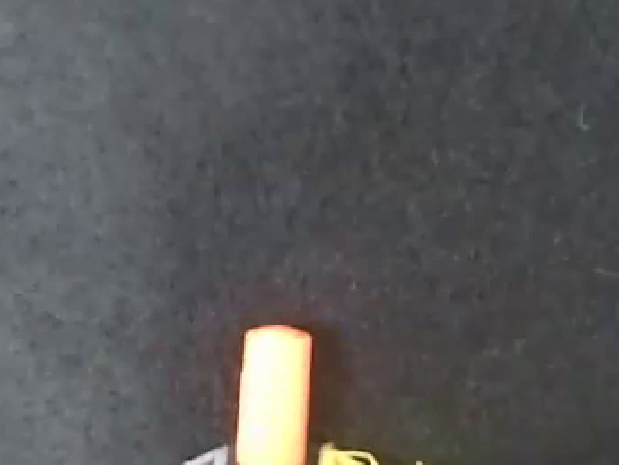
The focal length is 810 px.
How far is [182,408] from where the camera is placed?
13.0 cm

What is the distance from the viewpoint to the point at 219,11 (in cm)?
12.0

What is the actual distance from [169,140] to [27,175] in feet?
0.074

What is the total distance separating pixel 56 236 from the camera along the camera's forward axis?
12.6 centimetres

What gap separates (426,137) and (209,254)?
37 millimetres

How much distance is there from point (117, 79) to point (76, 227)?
0.023 m

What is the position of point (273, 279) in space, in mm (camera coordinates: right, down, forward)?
(-6, 7, 126)

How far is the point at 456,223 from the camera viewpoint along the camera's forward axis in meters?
0.123

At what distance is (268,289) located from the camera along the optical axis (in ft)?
0.414

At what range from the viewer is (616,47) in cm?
11.8

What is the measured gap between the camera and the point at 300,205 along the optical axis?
0.406 feet

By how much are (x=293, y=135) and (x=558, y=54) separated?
3.9cm

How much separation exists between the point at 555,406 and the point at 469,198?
35 millimetres

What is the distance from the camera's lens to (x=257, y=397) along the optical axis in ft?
0.420

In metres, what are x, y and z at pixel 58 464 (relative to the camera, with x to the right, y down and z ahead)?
(-0.042, 0.038, 0.132)

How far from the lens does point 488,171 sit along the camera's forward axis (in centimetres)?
12.1

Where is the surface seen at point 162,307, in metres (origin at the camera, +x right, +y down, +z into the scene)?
(-0.023, 0.012, 0.127)

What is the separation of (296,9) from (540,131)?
39 mm
